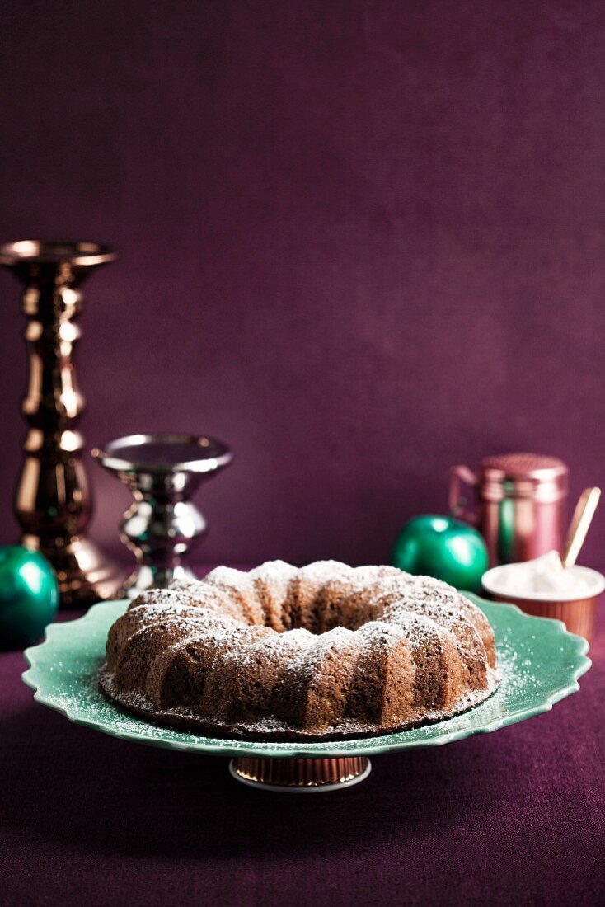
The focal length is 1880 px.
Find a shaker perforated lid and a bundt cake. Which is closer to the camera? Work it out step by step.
Shaker perforated lid: pixel (524, 476), depth: about 144.0 cm
Bundt cake: pixel (302, 653), depth: about 110.4 cm
Compare the depths: 110.4 < 144.0
Answer: bundt cake
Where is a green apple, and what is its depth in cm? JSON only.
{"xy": [442, 551], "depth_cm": 138.1}
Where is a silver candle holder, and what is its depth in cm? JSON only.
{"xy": [161, 500], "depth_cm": 142.2}
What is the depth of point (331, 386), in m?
1.541
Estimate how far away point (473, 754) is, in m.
1.178
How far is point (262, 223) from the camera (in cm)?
151.7
